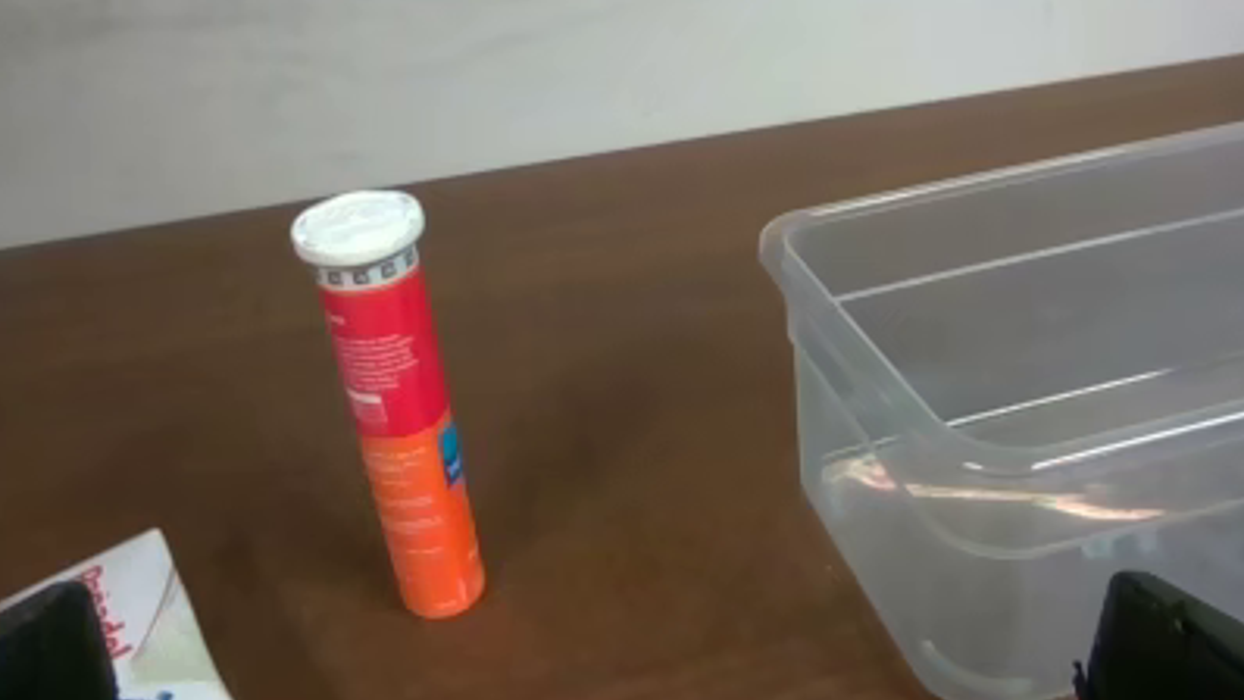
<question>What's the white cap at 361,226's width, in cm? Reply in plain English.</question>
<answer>Around 3.4 centimeters across.</answer>
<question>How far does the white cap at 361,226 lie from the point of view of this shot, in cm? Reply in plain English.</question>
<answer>26.6 centimeters or so.</answer>
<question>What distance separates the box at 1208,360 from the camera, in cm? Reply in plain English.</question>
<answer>Maybe 39.4 centimeters.</answer>
